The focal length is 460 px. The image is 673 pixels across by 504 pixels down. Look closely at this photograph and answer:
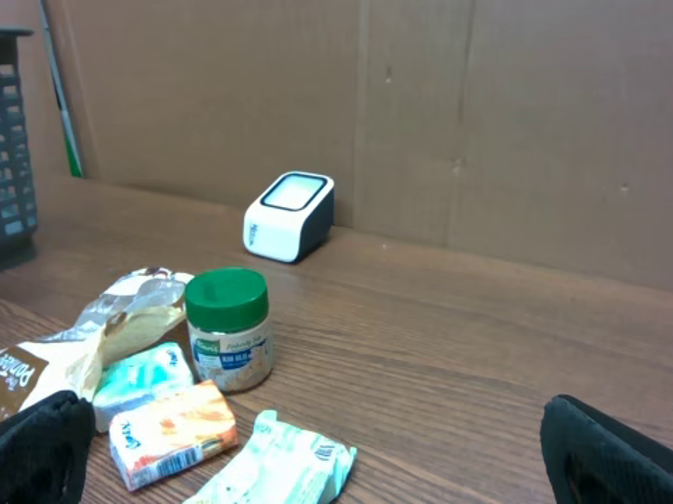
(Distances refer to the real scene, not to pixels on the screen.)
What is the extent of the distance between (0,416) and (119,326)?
0.094 meters

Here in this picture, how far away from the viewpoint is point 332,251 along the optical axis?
0.630 metres

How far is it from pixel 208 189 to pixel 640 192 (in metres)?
0.661

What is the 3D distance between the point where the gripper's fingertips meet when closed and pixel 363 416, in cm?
27.3

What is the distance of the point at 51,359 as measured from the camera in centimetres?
31.8

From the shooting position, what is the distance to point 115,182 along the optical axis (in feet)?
3.165

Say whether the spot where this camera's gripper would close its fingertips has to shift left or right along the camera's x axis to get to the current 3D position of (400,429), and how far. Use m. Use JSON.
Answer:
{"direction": "right", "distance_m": 0.050}

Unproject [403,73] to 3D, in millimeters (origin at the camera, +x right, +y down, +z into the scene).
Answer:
(86, -231, 587)

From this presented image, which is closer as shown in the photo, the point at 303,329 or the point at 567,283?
the point at 303,329

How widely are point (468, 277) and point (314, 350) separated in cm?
23.4

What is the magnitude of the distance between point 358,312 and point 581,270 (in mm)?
298

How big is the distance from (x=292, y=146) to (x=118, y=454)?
1.705ft

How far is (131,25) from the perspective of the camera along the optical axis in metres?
0.783

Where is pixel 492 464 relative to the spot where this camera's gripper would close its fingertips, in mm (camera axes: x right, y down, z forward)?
(109, 111, 218)

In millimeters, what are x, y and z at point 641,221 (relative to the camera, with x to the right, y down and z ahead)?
(347, -34, 522)

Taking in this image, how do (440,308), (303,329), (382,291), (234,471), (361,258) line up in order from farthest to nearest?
(361,258)
(382,291)
(440,308)
(303,329)
(234,471)

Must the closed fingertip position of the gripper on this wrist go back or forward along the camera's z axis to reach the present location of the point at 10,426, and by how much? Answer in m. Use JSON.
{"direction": "back", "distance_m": 0.021}

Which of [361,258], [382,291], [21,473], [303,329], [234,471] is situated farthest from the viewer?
[361,258]

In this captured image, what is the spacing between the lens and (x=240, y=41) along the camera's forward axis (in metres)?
0.686

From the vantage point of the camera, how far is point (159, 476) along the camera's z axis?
0.289 metres

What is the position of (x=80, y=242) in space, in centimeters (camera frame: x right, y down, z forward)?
(-37.3, -1.3, 65.1)

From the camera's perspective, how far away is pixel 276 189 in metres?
0.627

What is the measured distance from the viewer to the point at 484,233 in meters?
0.613

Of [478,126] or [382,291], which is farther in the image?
[478,126]

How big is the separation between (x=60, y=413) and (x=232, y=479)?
8.70 inches

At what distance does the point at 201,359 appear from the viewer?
1.177 ft

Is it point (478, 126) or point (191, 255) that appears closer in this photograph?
point (478, 126)
